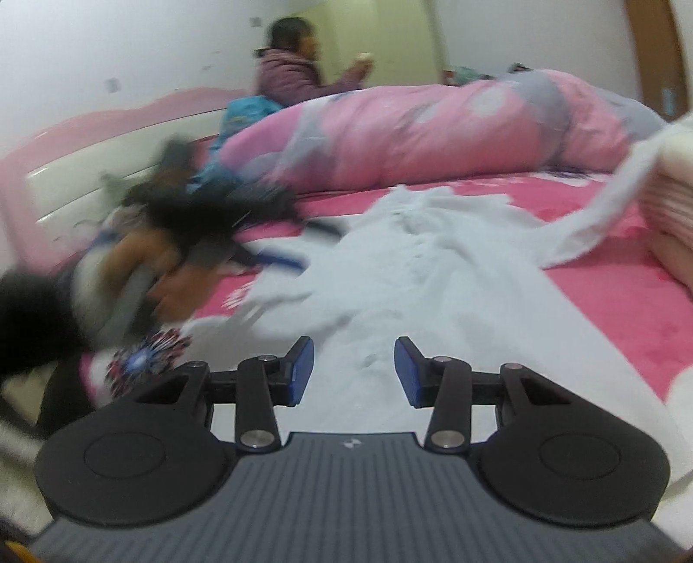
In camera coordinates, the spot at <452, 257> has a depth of 370 mm.
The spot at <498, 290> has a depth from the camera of 290 mm.
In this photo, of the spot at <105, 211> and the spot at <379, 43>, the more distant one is the spot at <379, 43>.
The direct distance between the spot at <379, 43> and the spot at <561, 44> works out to 1374 mm.
